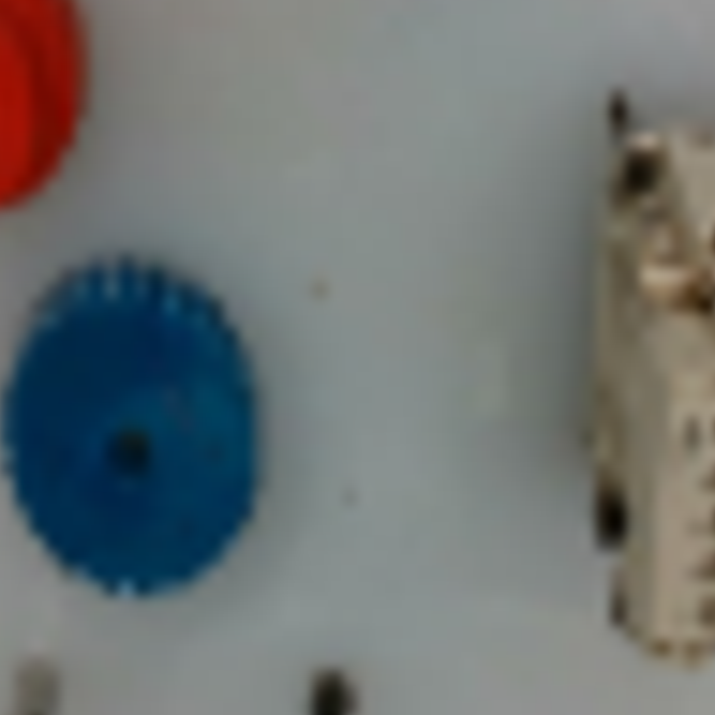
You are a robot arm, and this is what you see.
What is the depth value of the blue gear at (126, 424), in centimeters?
About 31.5 centimeters from the camera.
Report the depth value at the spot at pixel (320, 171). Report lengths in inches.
11.7 inches from the camera.
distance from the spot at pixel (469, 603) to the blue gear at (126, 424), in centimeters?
Somewhere around 12.2 centimeters.
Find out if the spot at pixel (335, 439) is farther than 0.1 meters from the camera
yep
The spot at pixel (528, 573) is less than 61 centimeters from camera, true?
yep
